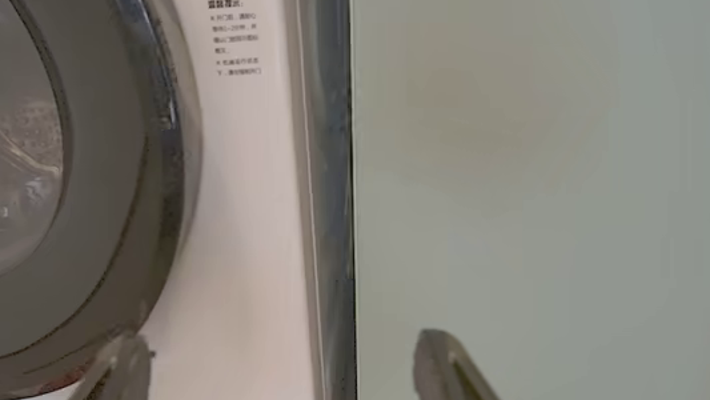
<question>So how far is point 422,312 from point 169,115? [inches] Reply in plain English.</question>
<answer>Straight line: 9.8 in.</answer>
<question>Find which of point 422,312 and point 240,34 lies farther from the camera. Reply in plain English.</question>
<answer>That's point 422,312.</answer>
<question>What's the camera depth reading for point 593,320? [inches] Reply in plain English.</question>
<answer>Somewhere near 20.3 in.</answer>
<question>With point 169,115 as zero, what's the depth of point 386,251? [inches] Reply in plain English.</question>
<answer>That's about 3.8 in.</answer>
<question>What distance is point 0,322 from the camera at? [inches] Reply in plain English.</question>
<answer>The camera is 19.2 in from point 0,322.</answer>
<question>Please report the distance between the lens and point 331,194. [inches] Reply in plain English.</question>
<answer>It's about 19.5 in away.</answer>
<question>Give the 3D distance separating point 593,320 and point 386,251. [inches] Reply in plain English.</question>
<answer>About 6.6 in.</answer>
